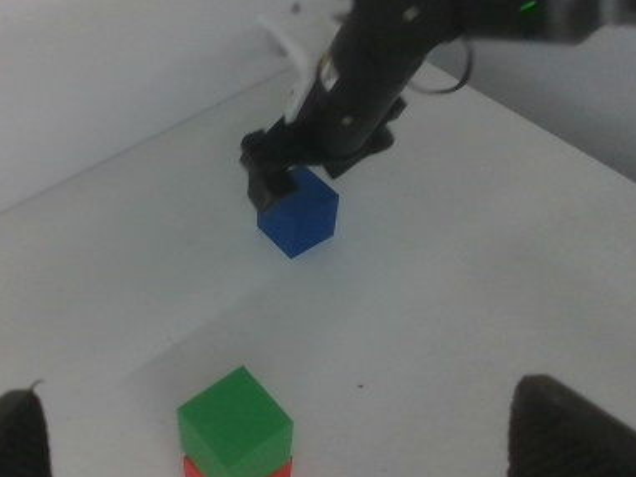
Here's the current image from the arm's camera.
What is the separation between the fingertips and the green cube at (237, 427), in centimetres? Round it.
approx 32 centimetres

